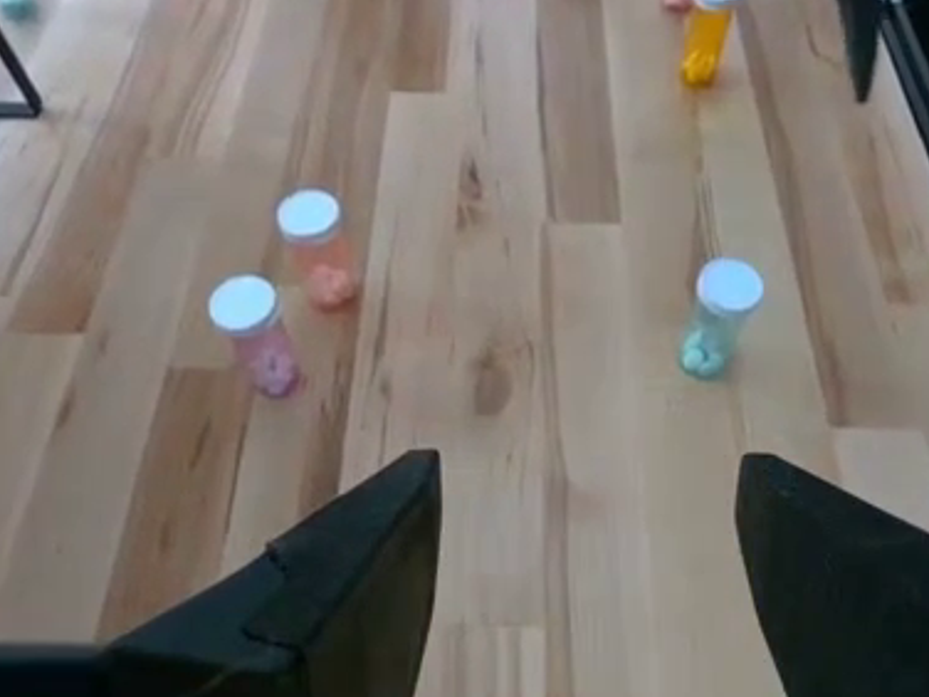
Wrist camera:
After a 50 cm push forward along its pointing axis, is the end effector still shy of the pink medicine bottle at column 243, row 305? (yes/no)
No.
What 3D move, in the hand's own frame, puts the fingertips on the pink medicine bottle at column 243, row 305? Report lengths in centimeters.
12.6 left, then 3.6 down, then 21.0 forward
